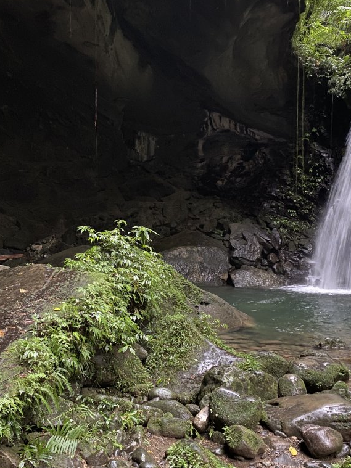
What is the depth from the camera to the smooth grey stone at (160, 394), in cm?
325.4
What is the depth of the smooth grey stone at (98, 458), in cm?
227.1
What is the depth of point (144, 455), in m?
2.32
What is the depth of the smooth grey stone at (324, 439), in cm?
265.2
